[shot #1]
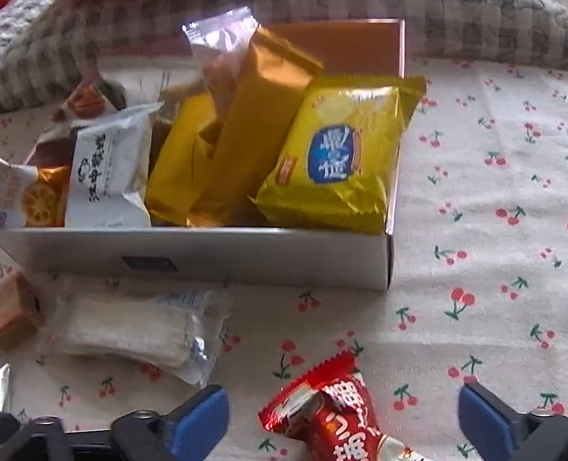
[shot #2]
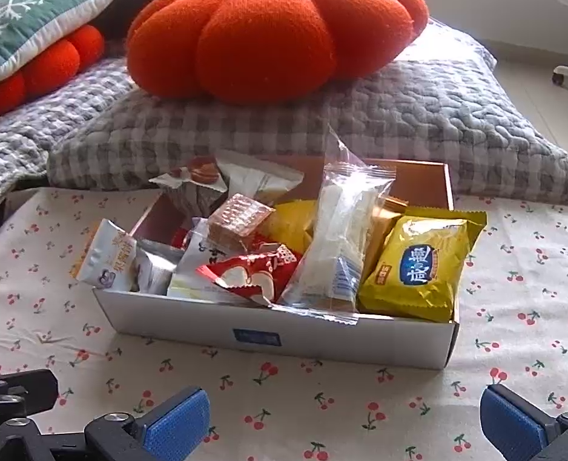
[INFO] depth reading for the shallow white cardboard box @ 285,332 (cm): 28
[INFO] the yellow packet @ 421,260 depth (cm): 27
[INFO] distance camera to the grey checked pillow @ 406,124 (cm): 44
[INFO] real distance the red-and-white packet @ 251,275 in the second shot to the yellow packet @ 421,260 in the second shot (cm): 10
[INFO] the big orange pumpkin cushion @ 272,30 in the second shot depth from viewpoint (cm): 40
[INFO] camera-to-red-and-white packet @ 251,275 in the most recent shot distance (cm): 27
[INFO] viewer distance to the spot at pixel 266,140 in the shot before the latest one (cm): 22
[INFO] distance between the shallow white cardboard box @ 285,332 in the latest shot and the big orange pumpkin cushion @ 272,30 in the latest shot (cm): 28
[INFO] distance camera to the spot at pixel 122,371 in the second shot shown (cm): 30
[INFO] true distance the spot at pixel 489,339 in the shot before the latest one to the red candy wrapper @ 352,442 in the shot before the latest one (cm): 9
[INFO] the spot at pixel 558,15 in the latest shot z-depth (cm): 169
